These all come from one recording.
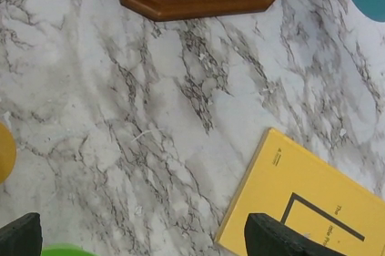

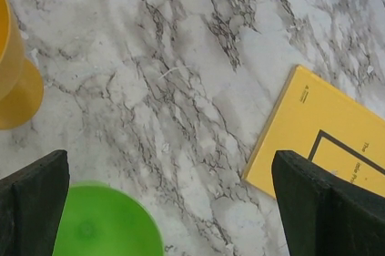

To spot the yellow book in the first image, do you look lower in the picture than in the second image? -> yes
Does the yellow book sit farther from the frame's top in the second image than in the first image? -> no
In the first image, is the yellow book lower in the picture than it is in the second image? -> yes
